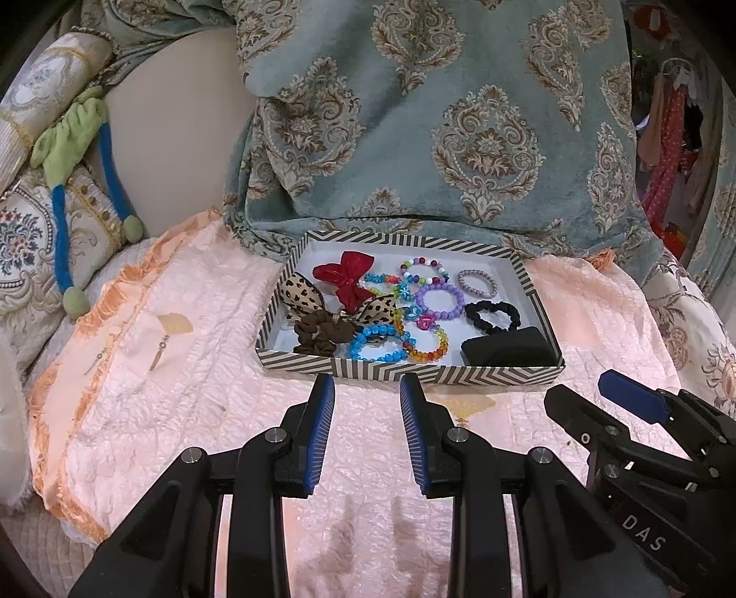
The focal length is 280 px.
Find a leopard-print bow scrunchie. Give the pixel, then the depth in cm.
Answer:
[318,317], 29.5 cm

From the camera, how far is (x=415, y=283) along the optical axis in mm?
379

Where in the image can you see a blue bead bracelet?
[375, 343]

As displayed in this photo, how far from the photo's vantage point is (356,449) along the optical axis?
222 mm

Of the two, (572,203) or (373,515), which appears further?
(572,203)

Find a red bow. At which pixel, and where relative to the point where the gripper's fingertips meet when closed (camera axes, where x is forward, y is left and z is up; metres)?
(345,275), offset (0.229, 0.029, 0.076)

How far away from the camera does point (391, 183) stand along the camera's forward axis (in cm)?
42.9

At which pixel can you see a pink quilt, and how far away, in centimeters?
(161, 368), 27.1 centimeters

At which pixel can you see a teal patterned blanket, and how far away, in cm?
(437, 115), 37.7 cm

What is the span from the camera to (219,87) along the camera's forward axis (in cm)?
37.1

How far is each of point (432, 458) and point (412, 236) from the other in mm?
370

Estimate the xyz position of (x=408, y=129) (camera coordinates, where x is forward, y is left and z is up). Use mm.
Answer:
(395, -66, 294)

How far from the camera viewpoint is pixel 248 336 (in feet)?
0.966

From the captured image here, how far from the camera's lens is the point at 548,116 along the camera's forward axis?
1.096 feet

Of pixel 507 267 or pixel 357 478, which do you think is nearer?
pixel 357 478

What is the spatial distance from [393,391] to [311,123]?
426 millimetres

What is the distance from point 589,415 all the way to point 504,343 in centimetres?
18.7

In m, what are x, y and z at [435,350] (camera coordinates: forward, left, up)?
(0.296, -0.072, -0.045)

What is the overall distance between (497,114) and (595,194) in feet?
0.818

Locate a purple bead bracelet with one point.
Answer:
[441,301]

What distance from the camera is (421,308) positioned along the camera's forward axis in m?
0.339

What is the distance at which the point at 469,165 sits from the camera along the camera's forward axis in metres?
0.403

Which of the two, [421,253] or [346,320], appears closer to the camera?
[346,320]
